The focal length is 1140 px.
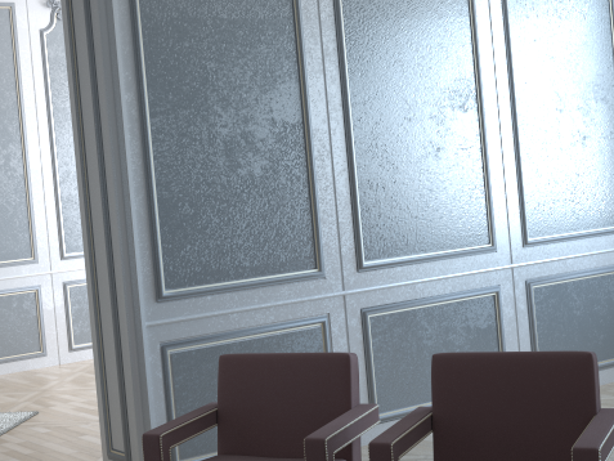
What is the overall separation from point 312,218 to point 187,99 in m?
0.76

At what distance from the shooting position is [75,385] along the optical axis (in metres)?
7.07

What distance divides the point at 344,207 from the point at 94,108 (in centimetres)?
121

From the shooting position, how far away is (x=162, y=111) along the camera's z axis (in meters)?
4.37

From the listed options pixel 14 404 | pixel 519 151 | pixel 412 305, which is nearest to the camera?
pixel 412 305

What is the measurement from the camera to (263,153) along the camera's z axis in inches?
184

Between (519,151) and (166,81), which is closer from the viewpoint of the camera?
(166,81)

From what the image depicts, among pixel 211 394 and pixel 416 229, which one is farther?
pixel 416 229

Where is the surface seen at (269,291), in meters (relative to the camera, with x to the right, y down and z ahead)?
(-0.15, 0.25, 4.67)

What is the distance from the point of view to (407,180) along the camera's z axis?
5140 mm

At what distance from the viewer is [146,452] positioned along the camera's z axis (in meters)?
3.29

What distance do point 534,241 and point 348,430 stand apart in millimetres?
2610

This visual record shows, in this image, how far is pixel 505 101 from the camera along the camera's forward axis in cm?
553

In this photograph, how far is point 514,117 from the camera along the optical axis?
5.56m

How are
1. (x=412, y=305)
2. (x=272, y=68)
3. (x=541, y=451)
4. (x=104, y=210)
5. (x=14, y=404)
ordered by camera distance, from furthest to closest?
(x=14, y=404) > (x=412, y=305) > (x=272, y=68) > (x=104, y=210) > (x=541, y=451)

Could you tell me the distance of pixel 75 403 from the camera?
21.1ft

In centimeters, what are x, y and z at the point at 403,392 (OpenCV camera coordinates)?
(42, 71, 510)

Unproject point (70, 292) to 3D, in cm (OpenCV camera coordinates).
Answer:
(-170, 45, 808)

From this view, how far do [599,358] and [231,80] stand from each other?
2523 millimetres

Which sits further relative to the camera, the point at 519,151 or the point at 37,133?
the point at 37,133

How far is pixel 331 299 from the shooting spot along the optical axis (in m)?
4.87

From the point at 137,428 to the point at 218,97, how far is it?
1.33m

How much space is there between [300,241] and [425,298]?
74cm
